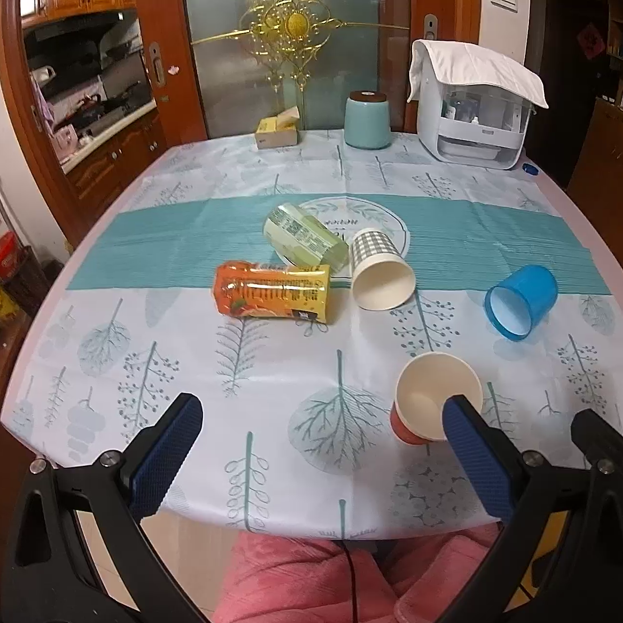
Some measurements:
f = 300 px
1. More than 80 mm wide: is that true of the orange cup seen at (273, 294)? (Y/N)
N
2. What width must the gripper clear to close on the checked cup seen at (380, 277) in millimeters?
Around 66 mm
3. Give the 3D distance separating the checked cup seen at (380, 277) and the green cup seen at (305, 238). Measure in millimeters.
Around 102 mm
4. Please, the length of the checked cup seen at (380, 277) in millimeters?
Around 97 mm
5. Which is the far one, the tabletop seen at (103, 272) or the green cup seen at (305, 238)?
The tabletop
